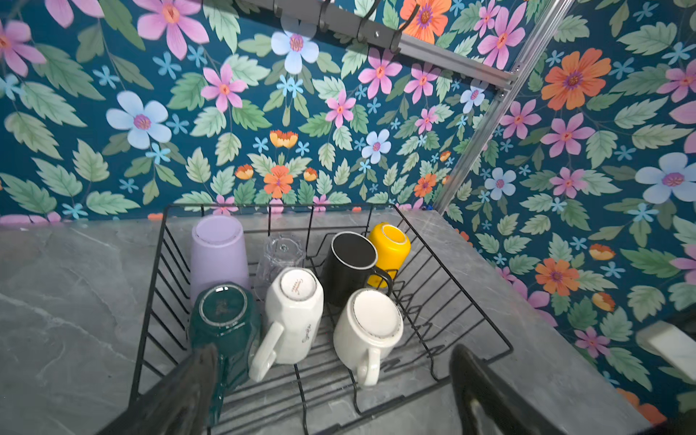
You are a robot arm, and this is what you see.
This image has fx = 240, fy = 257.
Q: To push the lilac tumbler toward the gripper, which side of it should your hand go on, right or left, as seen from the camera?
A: left
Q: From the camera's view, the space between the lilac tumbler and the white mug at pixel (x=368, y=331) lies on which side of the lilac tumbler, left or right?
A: right
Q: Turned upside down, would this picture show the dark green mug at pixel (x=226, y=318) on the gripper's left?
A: no
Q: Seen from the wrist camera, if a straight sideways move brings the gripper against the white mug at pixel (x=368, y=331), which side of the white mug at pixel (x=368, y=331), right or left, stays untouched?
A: right
